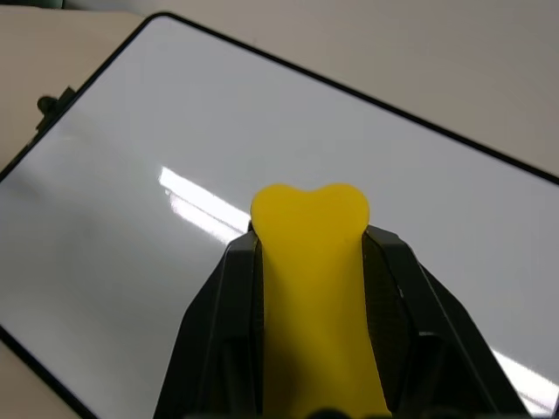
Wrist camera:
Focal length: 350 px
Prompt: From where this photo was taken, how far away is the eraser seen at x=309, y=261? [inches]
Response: 3.7 inches

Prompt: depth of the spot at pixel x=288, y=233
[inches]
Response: 3.8 inches

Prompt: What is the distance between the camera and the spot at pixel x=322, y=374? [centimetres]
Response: 8.4 centimetres

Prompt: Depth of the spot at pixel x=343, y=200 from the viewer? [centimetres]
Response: 9.9 centimetres

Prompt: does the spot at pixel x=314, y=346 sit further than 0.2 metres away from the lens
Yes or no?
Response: no

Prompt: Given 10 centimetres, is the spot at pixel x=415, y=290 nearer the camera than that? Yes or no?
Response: yes

